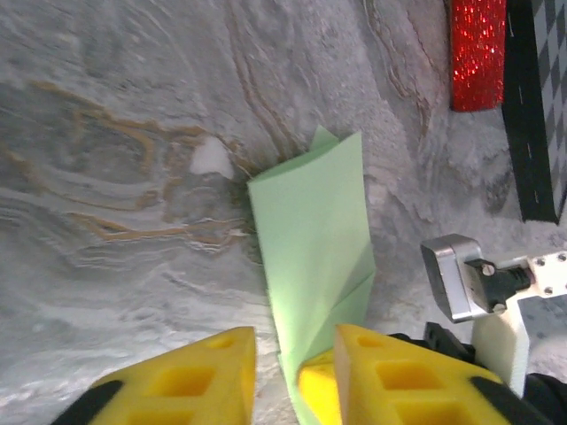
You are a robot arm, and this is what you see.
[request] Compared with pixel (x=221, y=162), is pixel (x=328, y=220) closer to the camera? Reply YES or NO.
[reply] NO
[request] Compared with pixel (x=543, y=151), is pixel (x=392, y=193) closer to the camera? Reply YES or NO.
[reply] YES
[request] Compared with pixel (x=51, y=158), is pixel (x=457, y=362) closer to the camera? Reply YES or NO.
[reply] YES
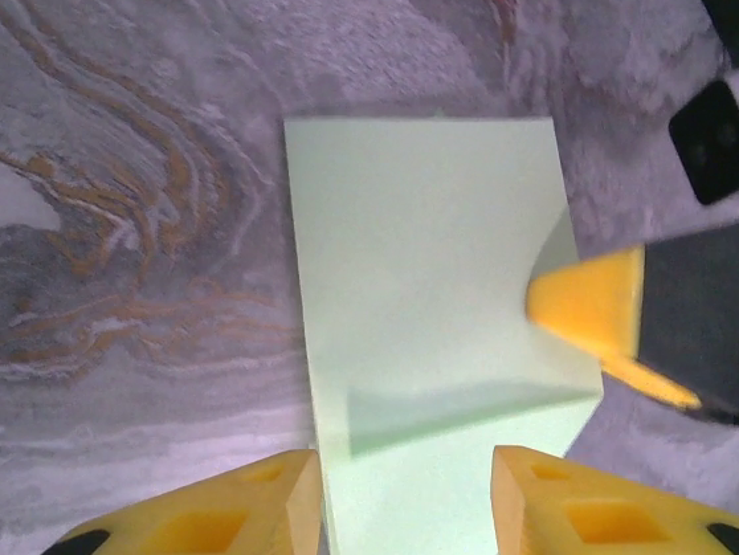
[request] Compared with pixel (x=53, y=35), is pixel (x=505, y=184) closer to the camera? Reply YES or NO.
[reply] NO
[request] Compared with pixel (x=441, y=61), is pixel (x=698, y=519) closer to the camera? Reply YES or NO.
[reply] YES
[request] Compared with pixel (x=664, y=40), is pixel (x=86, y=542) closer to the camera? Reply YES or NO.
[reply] YES
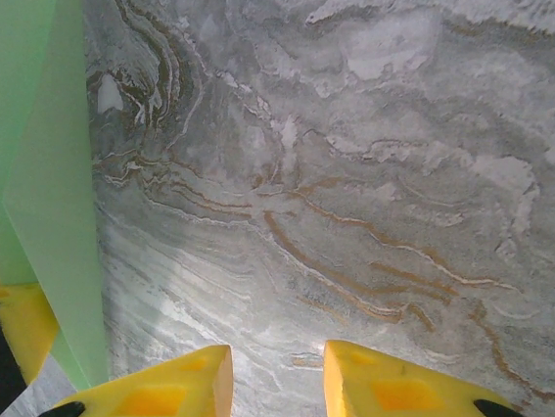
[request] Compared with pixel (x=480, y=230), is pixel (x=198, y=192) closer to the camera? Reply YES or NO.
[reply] NO
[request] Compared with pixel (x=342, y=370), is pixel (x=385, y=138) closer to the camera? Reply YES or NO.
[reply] NO
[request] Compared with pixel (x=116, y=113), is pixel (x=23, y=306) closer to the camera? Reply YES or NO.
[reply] YES
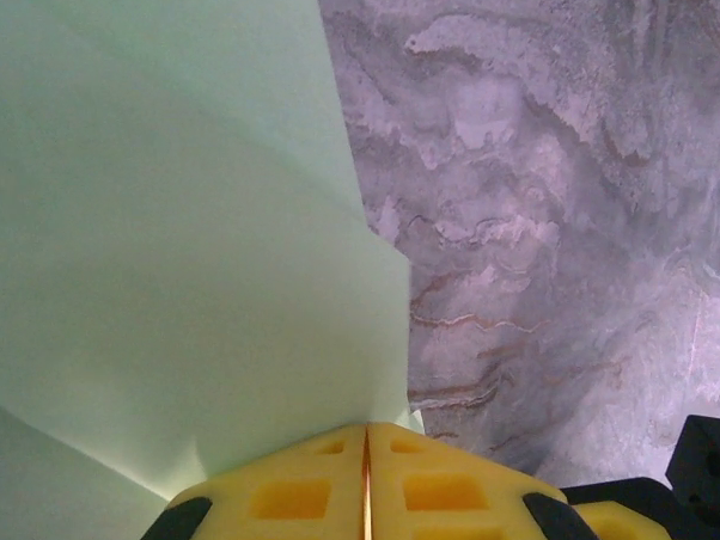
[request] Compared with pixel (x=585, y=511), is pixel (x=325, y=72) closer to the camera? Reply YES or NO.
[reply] YES
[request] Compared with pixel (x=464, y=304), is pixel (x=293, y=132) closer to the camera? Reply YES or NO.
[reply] YES
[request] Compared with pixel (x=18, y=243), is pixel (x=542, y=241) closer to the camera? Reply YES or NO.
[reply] NO
